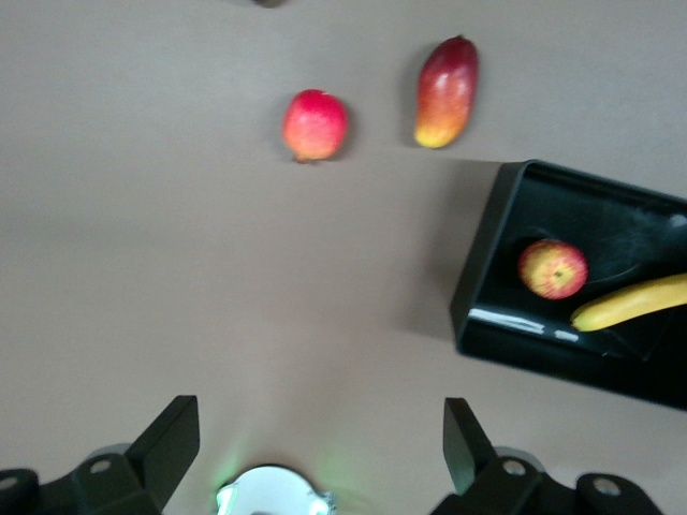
Q1. After applying np.flipud to the image, which would appear lower, the red-and-yellow apple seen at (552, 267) or the elongated red fruit seen at (447, 85)?
A1. the elongated red fruit

Q2. Suppose the red-and-yellow apple stays put and the elongated red fruit seen at (447, 85) gets nudged toward it. Seen from the camera, does the elongated red fruit seen at (447, 85) slide left or right?
A2. right

Q3. After a horizontal flip of the picture, would the red-and-yellow apple sit further to the left or right than the elongated red fruit seen at (447, 85)?
A3. left

Q4. If the photo is rotated 90 degrees clockwise, which ends up farther right: the red-and-yellow apple or the elongated red fruit seen at (447, 85)?
A4. the elongated red fruit

